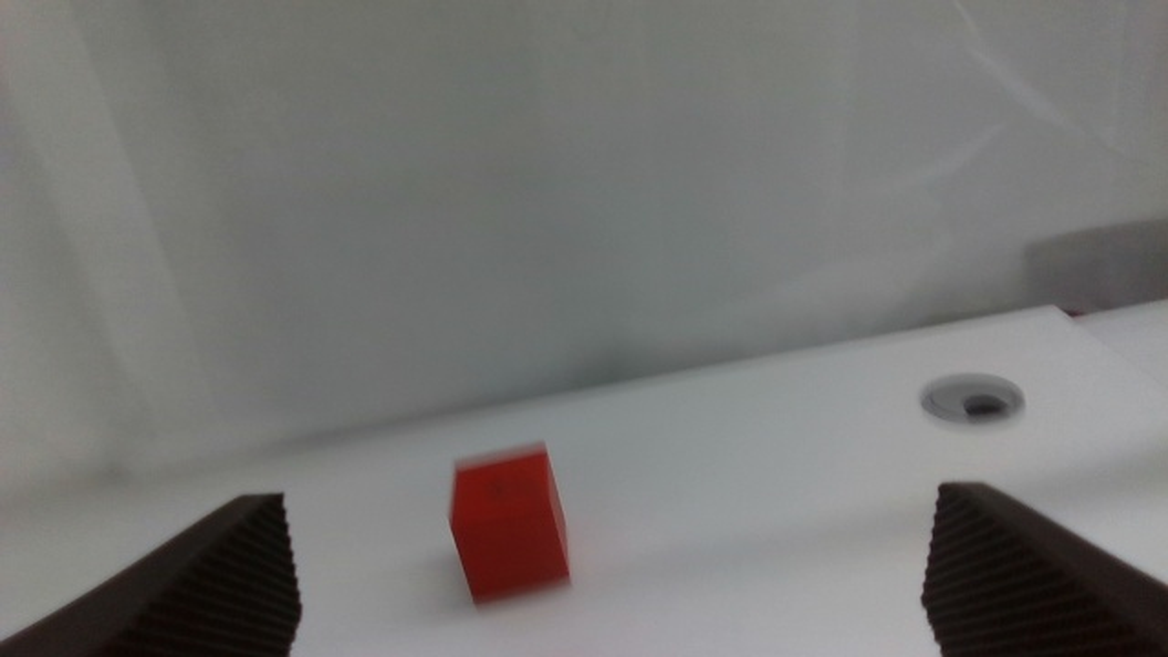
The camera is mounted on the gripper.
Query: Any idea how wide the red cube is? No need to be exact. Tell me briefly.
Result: Around 53 millimetres across.
